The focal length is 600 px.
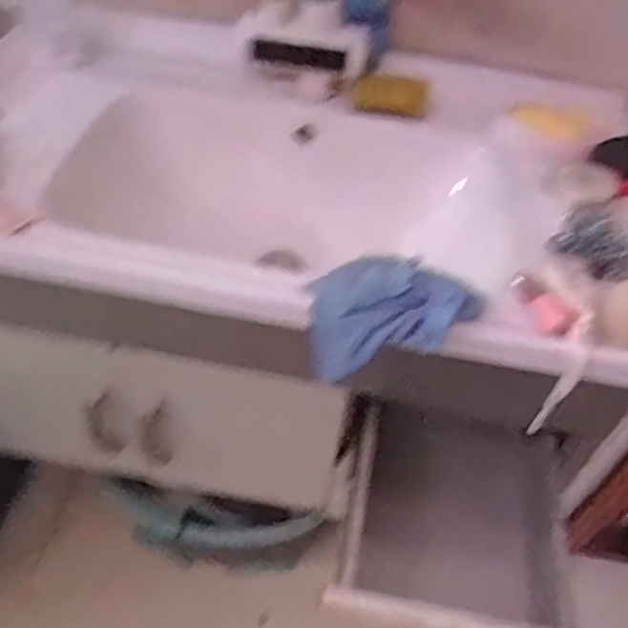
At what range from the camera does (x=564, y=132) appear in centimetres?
70.1

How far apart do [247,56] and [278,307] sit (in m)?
0.361

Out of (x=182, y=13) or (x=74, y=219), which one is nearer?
(x=74, y=219)

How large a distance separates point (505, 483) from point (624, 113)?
1.560 ft

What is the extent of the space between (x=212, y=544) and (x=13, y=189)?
61.8 centimetres

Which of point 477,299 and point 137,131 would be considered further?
point 137,131

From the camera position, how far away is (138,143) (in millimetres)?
749

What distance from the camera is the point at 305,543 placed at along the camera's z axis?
0.987 m

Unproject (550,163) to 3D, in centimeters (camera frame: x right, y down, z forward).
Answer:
(26.1, -16.6, 66.6)

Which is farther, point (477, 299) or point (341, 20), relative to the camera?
point (341, 20)

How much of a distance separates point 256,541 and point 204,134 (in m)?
0.633

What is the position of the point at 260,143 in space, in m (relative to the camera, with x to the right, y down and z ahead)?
(-0.068, -0.216, 0.762)

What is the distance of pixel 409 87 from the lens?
74.2 cm

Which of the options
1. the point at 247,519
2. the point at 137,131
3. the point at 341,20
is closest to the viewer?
the point at 341,20

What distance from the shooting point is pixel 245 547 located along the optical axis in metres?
0.975

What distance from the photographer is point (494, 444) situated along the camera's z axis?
2.463 feet

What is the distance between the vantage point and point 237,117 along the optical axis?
75.0 centimetres

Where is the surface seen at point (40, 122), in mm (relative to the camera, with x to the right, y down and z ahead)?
(-312, -218, 687)

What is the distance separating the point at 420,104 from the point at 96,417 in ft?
1.792

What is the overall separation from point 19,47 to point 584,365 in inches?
27.02

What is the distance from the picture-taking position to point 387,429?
786 millimetres

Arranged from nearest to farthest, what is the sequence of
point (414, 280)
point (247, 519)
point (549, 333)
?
point (414, 280) < point (549, 333) < point (247, 519)

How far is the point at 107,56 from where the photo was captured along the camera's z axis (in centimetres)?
74.1
